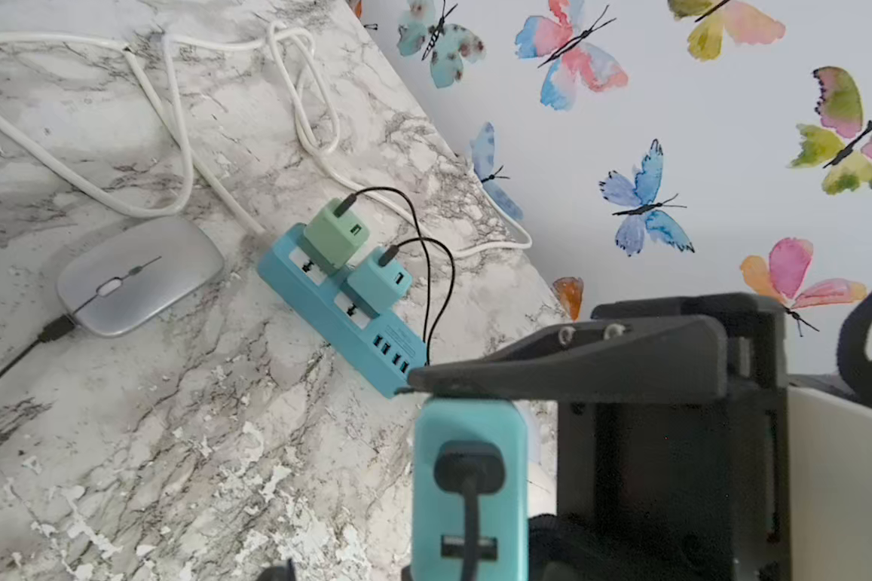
(1) Scanning the photo from top to bottom, which of the small teal plastic charger block at 491,422 or the silver oval wireless mouse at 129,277 would you reach last?
Solution: the small teal plastic charger block
(2) An arrow in the image starts at the teal power strip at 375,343 and ends at the silver oval wireless mouse. Ignoring vertical movement, which way does it point, right or left?
Solution: left
(3) Split the photo with one vertical cut so the silver oval wireless mouse and the teal power strip land in different parts: is the silver oval wireless mouse in the right or left part?
Solution: left
(4) If the arm drove the camera straight at either of the small teal plastic charger block at 491,422 or the silver oval wireless mouse at the same speed, which would leave less time to stop before impact?
Solution: the small teal plastic charger block
